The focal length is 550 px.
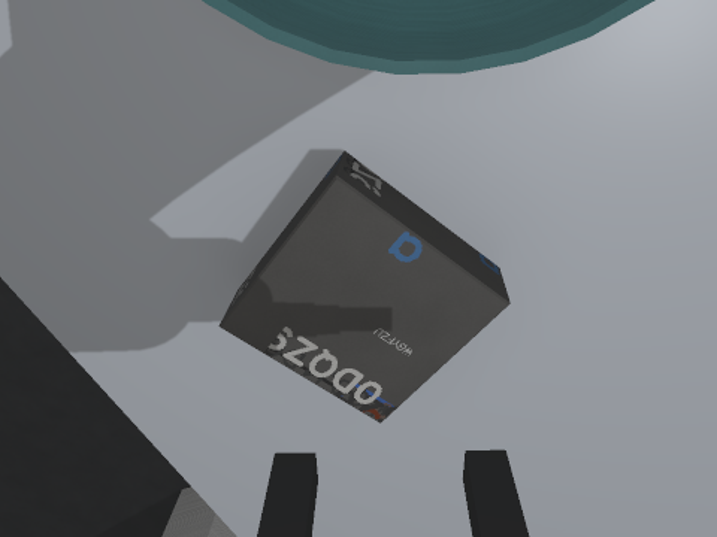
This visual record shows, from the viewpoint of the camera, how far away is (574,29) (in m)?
0.12

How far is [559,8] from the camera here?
0.426ft

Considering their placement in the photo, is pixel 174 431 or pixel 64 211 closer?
pixel 64 211

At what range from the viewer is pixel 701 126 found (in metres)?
0.18

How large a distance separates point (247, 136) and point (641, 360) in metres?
0.18

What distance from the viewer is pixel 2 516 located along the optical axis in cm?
146.9

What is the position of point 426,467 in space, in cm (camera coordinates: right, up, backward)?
(3.3, -9.7, -26.4)

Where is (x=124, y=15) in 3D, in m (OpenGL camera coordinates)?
(-0.073, 0.079, -0.176)

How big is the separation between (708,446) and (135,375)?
263mm

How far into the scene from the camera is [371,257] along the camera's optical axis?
0.589 feet

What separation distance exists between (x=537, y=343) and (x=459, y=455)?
0.237 ft

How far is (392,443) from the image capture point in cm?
25.8

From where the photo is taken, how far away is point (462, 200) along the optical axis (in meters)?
0.20

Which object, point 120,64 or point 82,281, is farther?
point 82,281

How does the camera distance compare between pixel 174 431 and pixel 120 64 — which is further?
pixel 174 431

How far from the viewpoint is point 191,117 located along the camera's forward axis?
18.9 centimetres

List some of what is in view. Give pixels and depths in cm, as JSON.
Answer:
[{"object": "box", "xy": [365, 293], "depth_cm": 18.6}]

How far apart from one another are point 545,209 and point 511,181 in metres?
0.02
